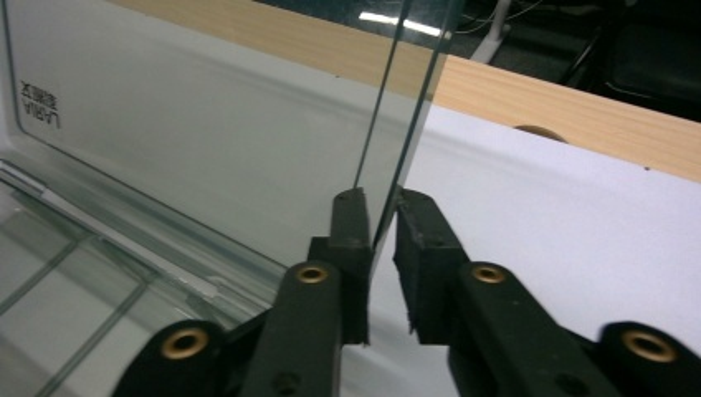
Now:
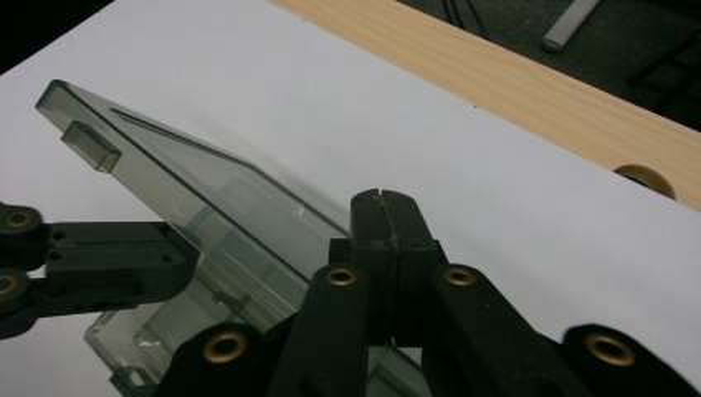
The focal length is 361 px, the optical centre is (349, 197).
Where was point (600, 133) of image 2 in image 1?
[486, 99]
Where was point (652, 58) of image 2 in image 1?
hidden
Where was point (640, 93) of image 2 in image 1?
hidden
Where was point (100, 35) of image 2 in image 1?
out of view
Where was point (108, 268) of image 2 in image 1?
out of view
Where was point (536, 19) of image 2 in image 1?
hidden
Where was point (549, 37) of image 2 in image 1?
hidden
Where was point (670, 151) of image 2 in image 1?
[561, 110]
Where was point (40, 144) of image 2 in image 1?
out of view
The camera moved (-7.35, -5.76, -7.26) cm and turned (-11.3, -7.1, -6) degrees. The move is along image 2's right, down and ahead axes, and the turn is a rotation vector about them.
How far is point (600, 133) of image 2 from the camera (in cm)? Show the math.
Same point in image 1: (486, 99)
Lens distortion: small
With the camera's turn undone = (486, 99) rotated by (11.3, 7.1, 6) degrees = (568, 28)
Disparity in y = 28 − 133 = -105 px
Pixels from centre = 28 − 197 = -169 px
Depth = (focal length × move down − pixels from centre × move ahead) ÷ disparity = (361 × (-5.76) − (-169) × (-7.26)) ÷ (-105) = (-2079.36 − 1226.94) ÷ (-105) = -3306.3 ÷ (-105) = 31.5 cm
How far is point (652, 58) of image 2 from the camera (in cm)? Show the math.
Same point in image 1: hidden, so can't triangulate
Depth by eye ≈ 114.3 cm
